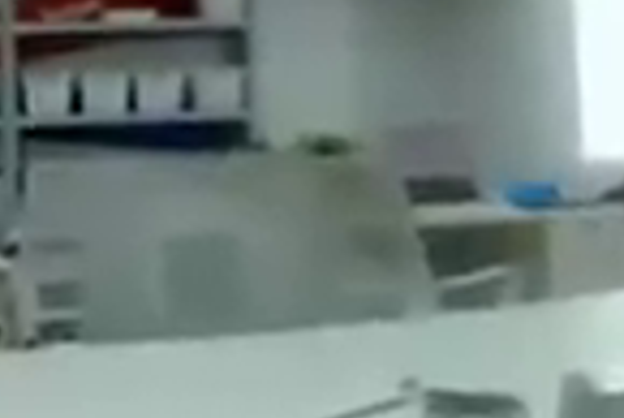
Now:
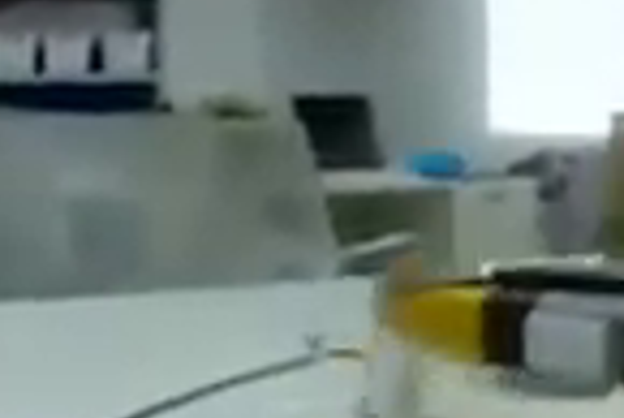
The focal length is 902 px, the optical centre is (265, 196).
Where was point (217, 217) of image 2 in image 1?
[311, 254]
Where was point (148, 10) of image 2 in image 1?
[239, 47]
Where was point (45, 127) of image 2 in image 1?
[138, 167]
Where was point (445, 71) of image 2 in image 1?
[537, 99]
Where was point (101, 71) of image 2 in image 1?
[193, 108]
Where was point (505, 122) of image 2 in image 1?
[599, 149]
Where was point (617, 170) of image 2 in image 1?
out of view
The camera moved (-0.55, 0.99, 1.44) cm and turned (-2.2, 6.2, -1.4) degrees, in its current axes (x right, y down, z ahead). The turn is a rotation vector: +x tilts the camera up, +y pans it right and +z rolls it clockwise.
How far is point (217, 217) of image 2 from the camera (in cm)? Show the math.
In image 1: (311, 254)
Lens distortion: small
With the camera's turn undone = (311, 254) rotated by (2.2, -6.2, 1.4) degrees = (212, 219)
Shift in x = 212 - 217 = -5 px, too small to triangulate
Estimated depth ≈ 168.5 cm
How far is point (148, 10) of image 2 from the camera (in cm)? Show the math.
In image 1: (239, 47)
Lens distortion: small
With the camera's turn undone = (239, 47) rotated by (2.2, -6.2, 1.4) degrees = (144, 8)
Shift in x = 144 - 148 = -4 px, too small to triangulate
Estimated depth ≈ 519.4 cm
